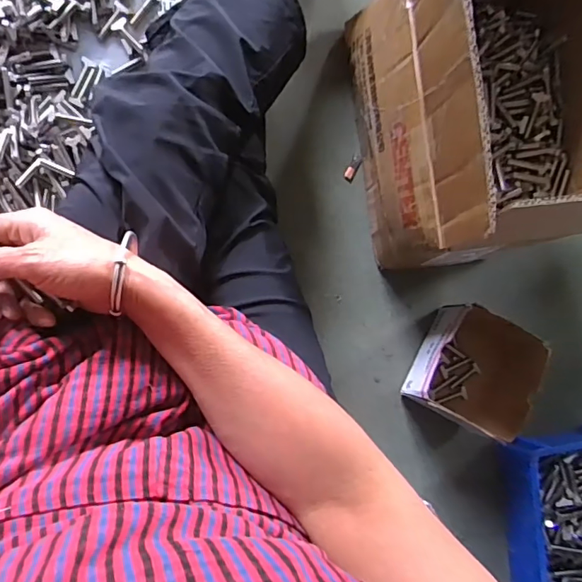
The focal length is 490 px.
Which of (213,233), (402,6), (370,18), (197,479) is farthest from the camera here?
(370,18)

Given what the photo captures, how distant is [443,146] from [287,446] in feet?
1.194

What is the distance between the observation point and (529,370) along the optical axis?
68.9 cm

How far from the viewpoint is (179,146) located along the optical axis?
420mm

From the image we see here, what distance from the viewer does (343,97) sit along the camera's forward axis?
0.723 m

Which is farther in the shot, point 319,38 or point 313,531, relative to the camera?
point 319,38

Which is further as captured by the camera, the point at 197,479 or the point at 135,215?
the point at 135,215

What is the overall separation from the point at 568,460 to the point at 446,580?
1.821ft

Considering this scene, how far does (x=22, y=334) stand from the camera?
1.122 ft

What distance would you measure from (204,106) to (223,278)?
151 millimetres

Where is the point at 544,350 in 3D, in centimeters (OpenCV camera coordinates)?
(33.8, 8.1, 68.0)

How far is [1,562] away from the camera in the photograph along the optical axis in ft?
0.698

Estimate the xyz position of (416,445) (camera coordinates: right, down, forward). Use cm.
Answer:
(18.5, 23.0, 73.5)

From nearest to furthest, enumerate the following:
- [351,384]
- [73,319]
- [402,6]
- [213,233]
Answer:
[73,319] < [213,233] < [402,6] < [351,384]

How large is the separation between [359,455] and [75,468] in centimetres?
18.4

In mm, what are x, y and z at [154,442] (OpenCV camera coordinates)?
(-91, 101, 317)

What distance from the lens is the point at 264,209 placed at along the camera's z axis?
19.38 inches

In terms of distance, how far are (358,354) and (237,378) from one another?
41.7cm

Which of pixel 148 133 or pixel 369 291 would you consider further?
pixel 369 291

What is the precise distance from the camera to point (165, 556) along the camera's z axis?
0.673ft

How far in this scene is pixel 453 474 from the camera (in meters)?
0.751

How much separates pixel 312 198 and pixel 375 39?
20.8cm

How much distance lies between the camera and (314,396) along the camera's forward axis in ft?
1.112
